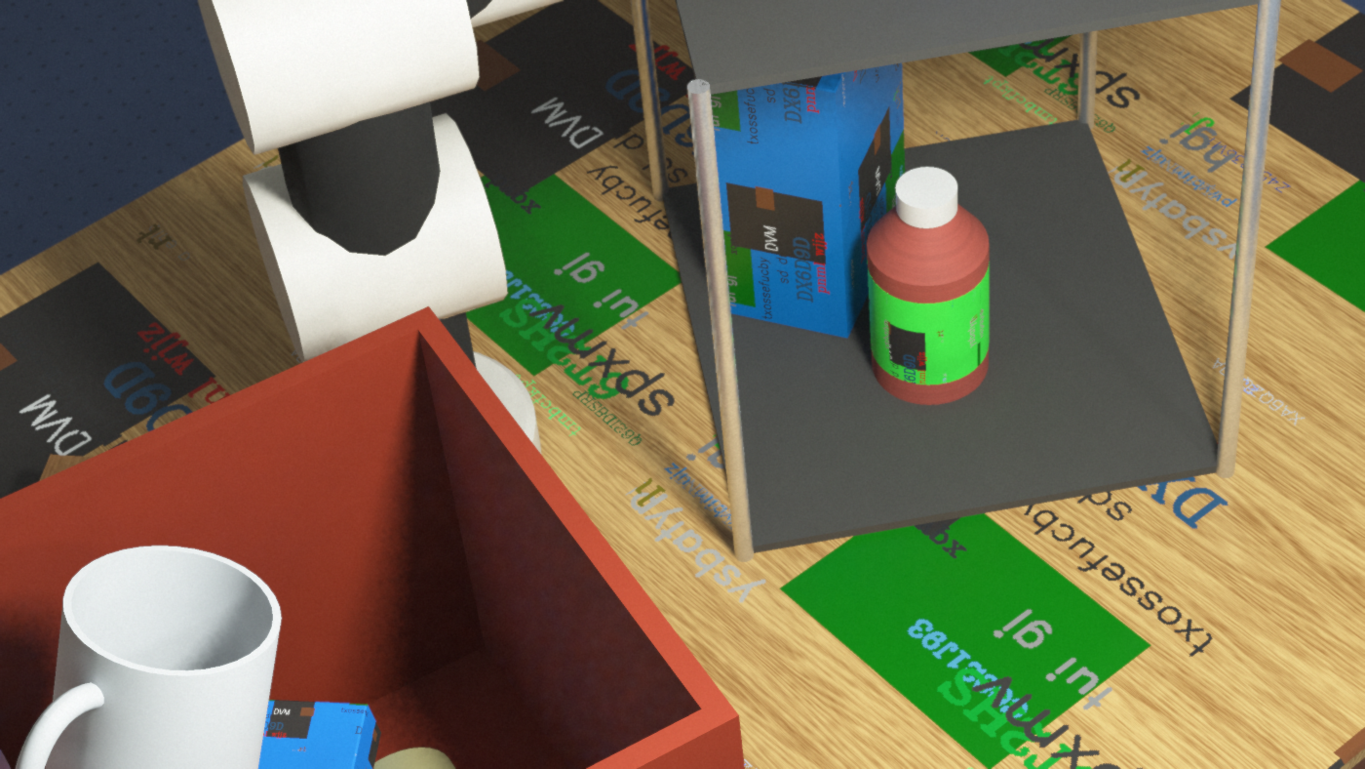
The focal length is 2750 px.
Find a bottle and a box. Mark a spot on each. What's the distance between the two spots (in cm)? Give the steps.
Bottle: pixel (928, 293), depth: about 135.0 cm
Box: pixel (806, 192), depth: about 137.8 cm
Gap across the image: about 7.8 cm
Depth gap = 137.8 - 135.0 = 2.8 cm
Total distance = sqrt(gap across the image^2 + depth gap^2) = sqrt(7.8^2 + 2.8^2) = 8.3 cm
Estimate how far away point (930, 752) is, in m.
1.26
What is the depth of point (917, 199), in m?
1.33
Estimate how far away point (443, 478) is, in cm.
123.5
